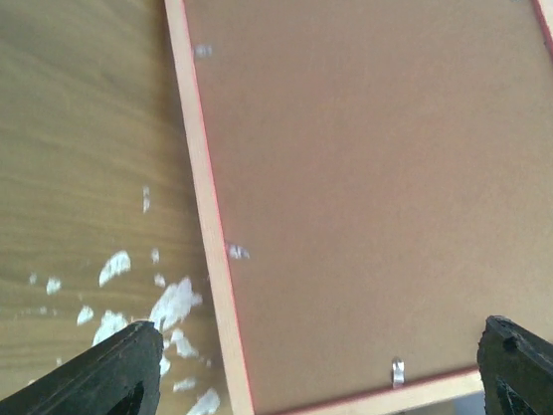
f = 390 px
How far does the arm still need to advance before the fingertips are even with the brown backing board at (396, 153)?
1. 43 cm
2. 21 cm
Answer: 2
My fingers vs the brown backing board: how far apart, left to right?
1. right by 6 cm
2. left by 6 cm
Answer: 1
